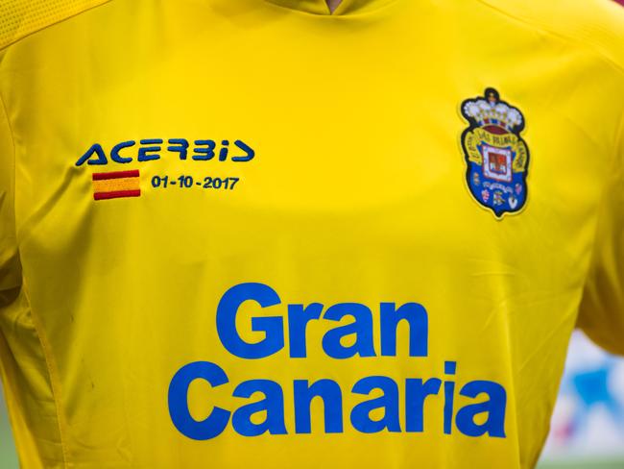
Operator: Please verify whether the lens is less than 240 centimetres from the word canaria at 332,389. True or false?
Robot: true
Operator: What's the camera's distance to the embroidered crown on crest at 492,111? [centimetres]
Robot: The depth is 106.9 centimetres.
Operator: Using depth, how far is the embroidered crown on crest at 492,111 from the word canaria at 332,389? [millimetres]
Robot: Somewhere around 227 millimetres.
